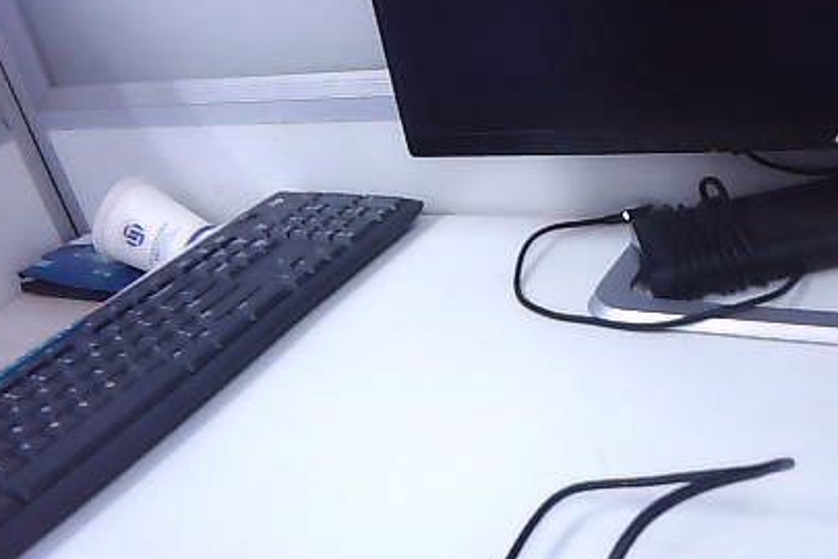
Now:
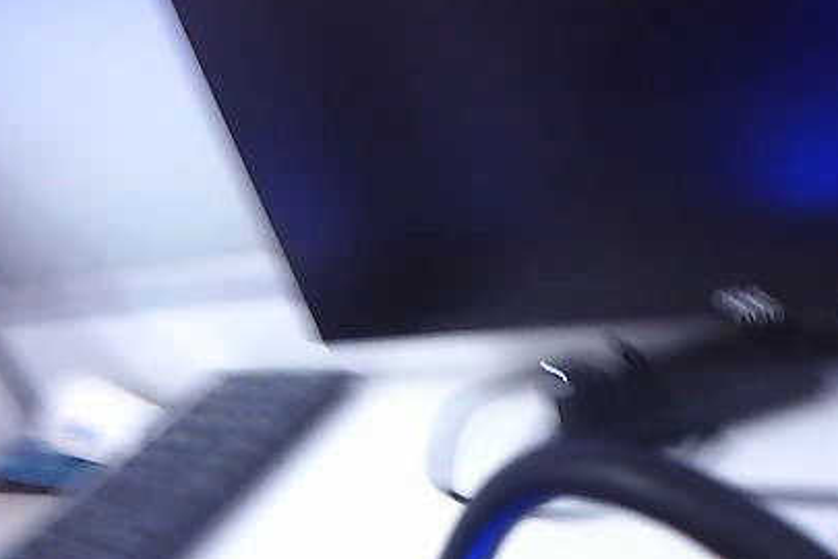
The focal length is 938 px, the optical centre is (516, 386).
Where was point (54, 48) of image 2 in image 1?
out of view
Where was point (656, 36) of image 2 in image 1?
out of view
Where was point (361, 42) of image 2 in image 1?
out of view
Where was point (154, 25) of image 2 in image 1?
out of view
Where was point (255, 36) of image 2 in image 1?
out of view
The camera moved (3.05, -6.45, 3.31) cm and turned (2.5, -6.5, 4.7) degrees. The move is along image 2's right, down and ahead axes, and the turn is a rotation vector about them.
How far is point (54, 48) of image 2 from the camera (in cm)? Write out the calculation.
Same point in image 1: out of view, so can't triangulate
Depth by eye ≈ 66.7 cm
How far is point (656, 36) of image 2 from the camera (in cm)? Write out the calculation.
Same point in image 1: out of view, so can't triangulate
Depth by eye ≈ 38.3 cm
